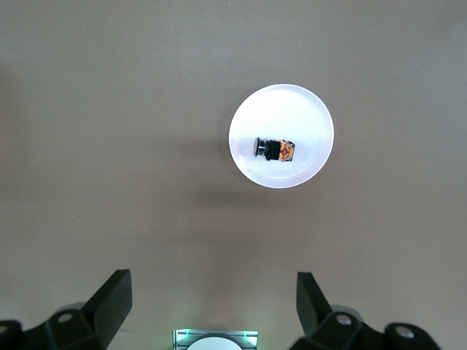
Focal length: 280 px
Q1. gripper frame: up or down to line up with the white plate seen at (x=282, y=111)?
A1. Go up.

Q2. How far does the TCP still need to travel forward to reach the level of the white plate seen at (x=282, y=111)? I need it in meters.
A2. 0.353 m more.

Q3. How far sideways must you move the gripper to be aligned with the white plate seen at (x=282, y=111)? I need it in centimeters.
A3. I'd say 9.8 cm to the right.

